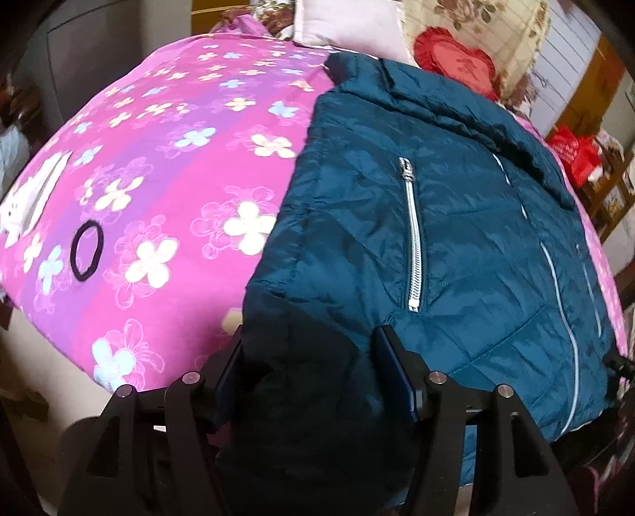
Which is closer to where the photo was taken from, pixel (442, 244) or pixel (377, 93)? pixel (442, 244)
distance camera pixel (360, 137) about 19.5 centimetres
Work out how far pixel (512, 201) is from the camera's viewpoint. about 19.9 centimetres
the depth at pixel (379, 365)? about 9.6 centimetres
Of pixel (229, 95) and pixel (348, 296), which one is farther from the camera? pixel (229, 95)
